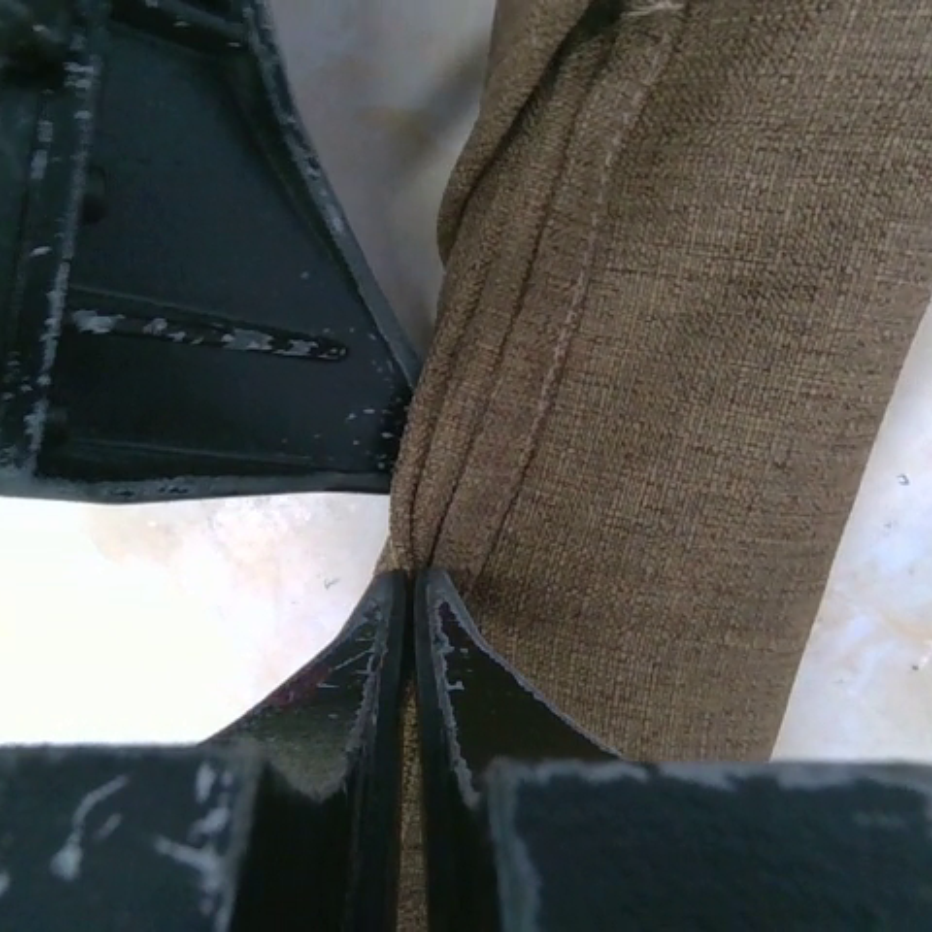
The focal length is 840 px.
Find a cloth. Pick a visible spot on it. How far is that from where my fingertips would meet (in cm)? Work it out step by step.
Where the fingertips would meet: pixel (413, 587), depth ≈ 14.9 cm
Cloth: pixel (723, 164), depth ≈ 14.0 cm
Forward = object depth − fingertip depth = 14.0 − 14.9 = -0.9 cm
Right of the fingertips ≈ 5.2 cm
Down from the fingertips ≈ -7.2 cm
Straight-line distance = √(forward² + right² + down²) = √((-0.9)² + 5.2² + (-7.2)²) = 8.9 cm
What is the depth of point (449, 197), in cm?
15.2
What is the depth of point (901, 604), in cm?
16.4
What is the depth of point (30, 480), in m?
0.10
